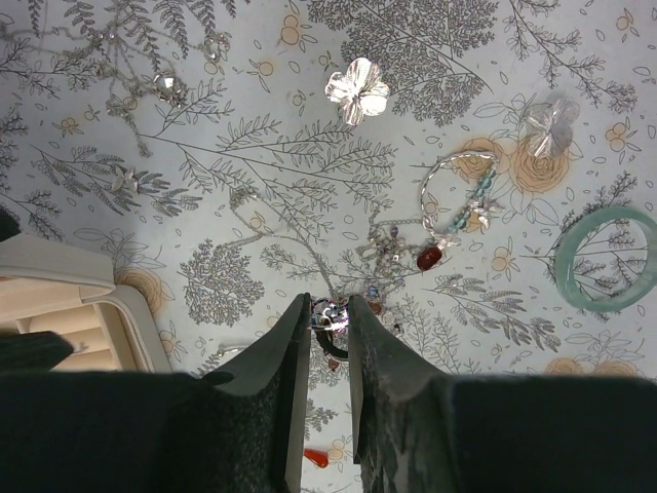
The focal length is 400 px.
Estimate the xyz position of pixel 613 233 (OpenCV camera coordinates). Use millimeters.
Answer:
(195, -12, 275)

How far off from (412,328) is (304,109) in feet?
0.550

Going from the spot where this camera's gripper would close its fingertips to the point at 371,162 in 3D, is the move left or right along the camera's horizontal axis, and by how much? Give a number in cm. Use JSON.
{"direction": "right", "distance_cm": 2.6}

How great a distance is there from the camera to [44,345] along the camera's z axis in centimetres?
12.3

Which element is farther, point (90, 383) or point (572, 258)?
point (572, 258)

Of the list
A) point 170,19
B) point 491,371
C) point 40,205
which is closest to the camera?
point 170,19

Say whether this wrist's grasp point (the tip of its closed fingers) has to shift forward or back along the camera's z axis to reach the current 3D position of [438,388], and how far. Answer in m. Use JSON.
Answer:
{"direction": "back", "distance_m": 0.115}

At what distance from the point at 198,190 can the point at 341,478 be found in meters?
0.250

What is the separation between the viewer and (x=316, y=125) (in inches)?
10.04

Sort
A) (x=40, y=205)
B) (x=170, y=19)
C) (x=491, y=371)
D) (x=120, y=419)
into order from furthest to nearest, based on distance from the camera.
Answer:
(x=491, y=371)
(x=40, y=205)
(x=170, y=19)
(x=120, y=419)

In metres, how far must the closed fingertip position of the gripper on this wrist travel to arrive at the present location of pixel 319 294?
0.134

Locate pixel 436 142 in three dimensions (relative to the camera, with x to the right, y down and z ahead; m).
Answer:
(0.067, -0.070, 0.258)

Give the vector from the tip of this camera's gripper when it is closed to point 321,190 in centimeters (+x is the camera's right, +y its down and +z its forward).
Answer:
(-0.6, -5.8, 11.6)

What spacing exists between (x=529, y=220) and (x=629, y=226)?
7.1 cm

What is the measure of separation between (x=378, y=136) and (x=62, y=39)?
201mm

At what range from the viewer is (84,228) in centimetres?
26.9

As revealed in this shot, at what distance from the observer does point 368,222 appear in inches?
10.67

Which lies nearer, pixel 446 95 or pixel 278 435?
pixel 278 435

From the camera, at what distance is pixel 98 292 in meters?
0.251

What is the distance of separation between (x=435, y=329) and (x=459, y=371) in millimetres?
40

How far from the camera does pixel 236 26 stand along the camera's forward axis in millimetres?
240

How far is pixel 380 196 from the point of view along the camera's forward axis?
0.267 metres

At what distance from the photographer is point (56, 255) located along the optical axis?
0.644 ft

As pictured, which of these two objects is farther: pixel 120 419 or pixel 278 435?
pixel 278 435

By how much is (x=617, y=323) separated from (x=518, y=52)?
0.205 m

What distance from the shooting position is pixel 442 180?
0.264 m

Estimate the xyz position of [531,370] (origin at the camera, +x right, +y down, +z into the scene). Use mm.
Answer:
(150, 90, 301)
